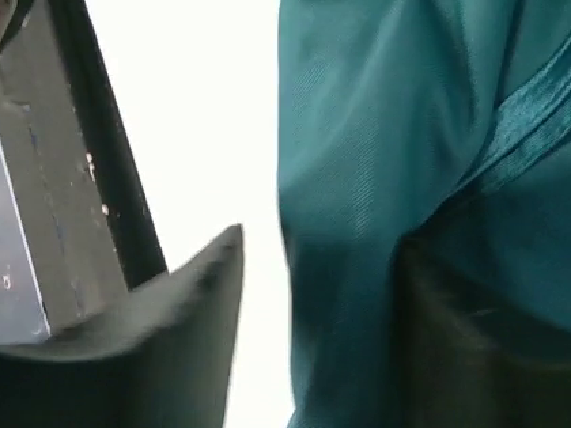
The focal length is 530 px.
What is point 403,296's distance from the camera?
0.124 meters

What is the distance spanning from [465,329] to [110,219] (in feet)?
0.799

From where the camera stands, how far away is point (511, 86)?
119 mm

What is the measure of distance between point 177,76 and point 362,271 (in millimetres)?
137

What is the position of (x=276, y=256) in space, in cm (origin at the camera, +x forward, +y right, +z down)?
(19.9, -0.3, 1.5)

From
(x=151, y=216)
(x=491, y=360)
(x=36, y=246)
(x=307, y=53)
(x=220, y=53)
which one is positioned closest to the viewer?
(x=491, y=360)

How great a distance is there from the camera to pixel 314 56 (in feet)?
0.462

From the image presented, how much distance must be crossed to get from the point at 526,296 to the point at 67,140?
26.6cm

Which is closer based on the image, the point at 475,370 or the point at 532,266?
the point at 475,370

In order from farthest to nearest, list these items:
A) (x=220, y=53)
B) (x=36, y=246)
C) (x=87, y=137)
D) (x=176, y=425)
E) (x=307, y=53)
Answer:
1. (x=36, y=246)
2. (x=87, y=137)
3. (x=220, y=53)
4. (x=307, y=53)
5. (x=176, y=425)

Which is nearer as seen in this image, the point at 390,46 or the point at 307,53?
the point at 390,46

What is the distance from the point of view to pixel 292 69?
145mm

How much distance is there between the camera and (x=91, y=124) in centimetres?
29.2

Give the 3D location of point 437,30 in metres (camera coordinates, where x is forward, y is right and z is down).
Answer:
(0.121, 0.035, -0.043)

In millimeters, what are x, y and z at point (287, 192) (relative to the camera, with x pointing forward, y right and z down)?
(136, 0, -6)

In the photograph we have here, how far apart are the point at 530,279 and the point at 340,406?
0.055 m

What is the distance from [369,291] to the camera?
12.8 cm

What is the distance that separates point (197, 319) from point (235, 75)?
122mm

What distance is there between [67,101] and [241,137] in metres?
0.148

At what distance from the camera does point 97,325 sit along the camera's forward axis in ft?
0.279

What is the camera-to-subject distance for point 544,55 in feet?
0.374

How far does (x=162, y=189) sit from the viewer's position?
0.814 feet

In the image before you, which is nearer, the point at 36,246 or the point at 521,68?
the point at 521,68
